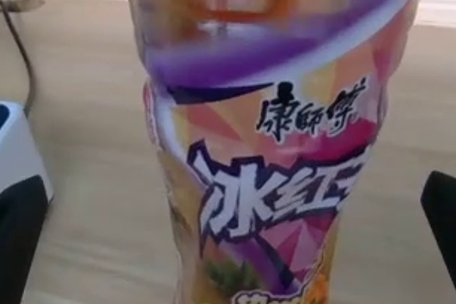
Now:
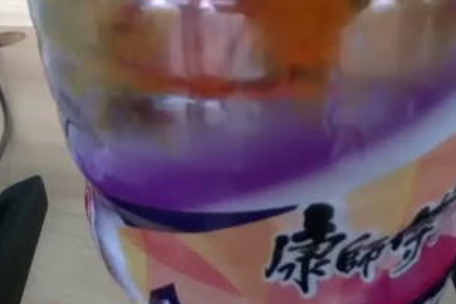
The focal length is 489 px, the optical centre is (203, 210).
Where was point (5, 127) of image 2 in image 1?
[30, 85]
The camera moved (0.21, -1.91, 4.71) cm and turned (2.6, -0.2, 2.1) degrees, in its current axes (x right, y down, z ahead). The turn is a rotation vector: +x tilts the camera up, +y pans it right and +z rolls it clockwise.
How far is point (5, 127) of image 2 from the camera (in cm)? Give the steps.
Same point in image 1: (30, 85)
Lens distortion: small
Without the rotation = (30, 85) rotated by (-2.6, 0.2, -2.1) degrees = (30, 115)
Disparity in x = 30 - 5 = 25 px
Pixels from centre = 30 - 203 = -173 px
Depth = (focal length × move right - pixels from centre × move ahead) / disparity = (489 × 0.21 - (-173) × 4.71) / 25 = (102.69 - (-814.83)) / 25 = 917.52 / 25 = 36.7 cm
